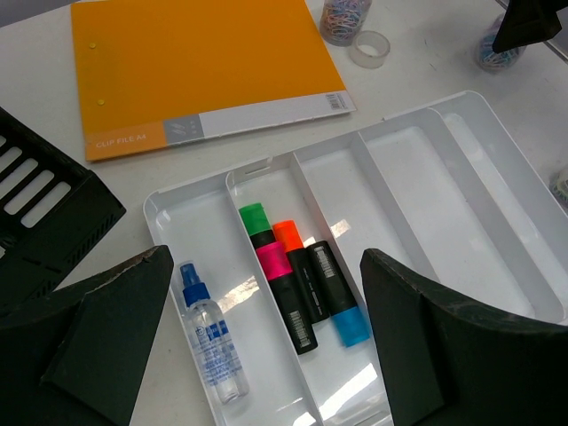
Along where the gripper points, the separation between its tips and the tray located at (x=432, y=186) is 20.8 centimetres.
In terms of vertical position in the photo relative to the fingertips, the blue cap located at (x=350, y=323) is further down.
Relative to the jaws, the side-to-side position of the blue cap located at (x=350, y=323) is 7.4 centimetres to the right.
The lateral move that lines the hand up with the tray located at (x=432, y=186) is 18.8 centimetres to the right.
